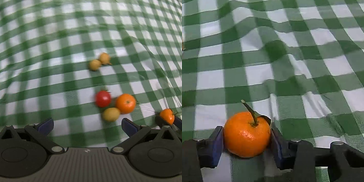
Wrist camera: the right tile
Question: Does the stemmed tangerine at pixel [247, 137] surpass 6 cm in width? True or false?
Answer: false

